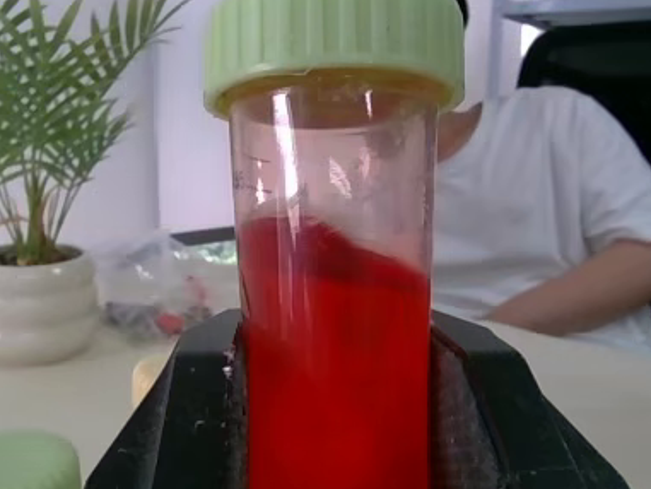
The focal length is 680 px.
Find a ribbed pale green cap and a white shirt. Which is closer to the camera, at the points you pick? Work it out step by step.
Ribbed pale green cap: pixel (322, 17), depth ~ 7.3 cm
White shirt: pixel (549, 183), depth ~ 90.7 cm
Comparison: 7.3 < 90.7
Answer: ribbed pale green cap
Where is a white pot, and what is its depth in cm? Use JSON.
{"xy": [29, 313], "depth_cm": 49.9}
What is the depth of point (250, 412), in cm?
8.5
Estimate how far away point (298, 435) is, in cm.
8.2
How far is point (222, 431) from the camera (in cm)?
6.5
